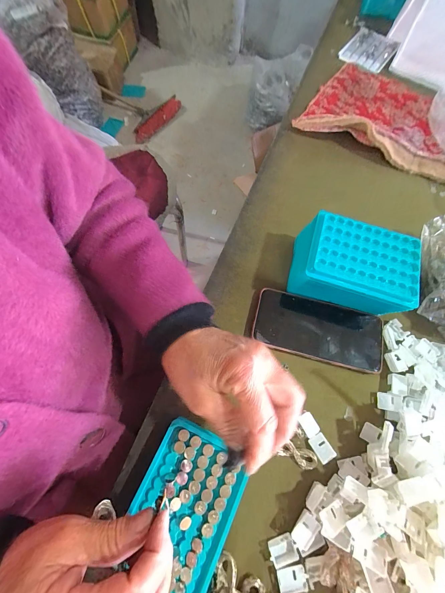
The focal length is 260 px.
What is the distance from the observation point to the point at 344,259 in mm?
296

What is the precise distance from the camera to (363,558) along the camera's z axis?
229 mm

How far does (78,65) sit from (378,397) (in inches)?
65.10

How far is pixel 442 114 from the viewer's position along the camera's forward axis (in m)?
0.439

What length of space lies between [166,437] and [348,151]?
535 mm

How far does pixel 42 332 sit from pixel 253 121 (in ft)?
5.178

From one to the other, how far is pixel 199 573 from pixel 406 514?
0.661ft

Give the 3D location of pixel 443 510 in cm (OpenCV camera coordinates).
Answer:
(19.9, 19.3, 23.1)

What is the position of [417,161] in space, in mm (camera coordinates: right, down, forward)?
(337, -234, 443)

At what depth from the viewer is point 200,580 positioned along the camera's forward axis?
0.773 feet

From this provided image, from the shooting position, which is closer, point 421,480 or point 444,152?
point 421,480

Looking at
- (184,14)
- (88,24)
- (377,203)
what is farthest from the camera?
(184,14)

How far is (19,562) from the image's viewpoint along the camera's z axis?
166 mm

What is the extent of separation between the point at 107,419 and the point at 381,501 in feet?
0.931

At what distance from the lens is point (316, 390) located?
0.316 meters

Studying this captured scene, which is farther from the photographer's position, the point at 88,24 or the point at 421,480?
the point at 88,24

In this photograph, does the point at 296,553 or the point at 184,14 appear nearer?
the point at 296,553

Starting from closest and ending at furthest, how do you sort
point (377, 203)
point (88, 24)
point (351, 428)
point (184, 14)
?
point (351, 428) → point (377, 203) → point (88, 24) → point (184, 14)

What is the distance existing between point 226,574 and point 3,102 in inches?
16.94

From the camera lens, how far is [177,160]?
1.323 meters

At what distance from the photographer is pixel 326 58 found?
54.3 centimetres

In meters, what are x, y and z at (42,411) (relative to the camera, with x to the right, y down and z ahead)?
(-0.145, 0.093, 0.207)

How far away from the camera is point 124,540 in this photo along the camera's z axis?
0.183m
